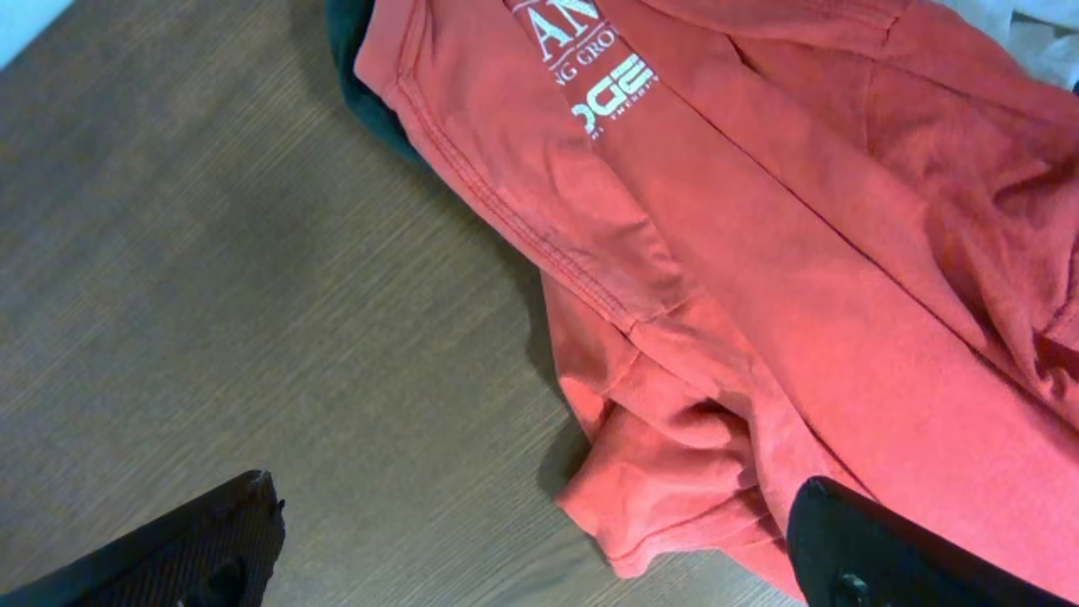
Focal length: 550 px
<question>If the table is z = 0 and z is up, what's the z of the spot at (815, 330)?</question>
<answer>41 mm</answer>
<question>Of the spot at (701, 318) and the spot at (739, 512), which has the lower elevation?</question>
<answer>the spot at (739, 512)</answer>
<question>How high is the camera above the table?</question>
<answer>297 mm</answer>
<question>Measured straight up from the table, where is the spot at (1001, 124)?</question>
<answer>33 mm</answer>
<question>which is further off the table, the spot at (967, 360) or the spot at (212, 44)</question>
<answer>the spot at (967, 360)</answer>
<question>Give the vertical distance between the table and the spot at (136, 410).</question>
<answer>0 mm</answer>
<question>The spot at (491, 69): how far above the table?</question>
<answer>55 mm</answer>
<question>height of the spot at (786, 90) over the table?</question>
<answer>37 mm</answer>
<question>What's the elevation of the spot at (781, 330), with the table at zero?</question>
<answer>41 mm</answer>
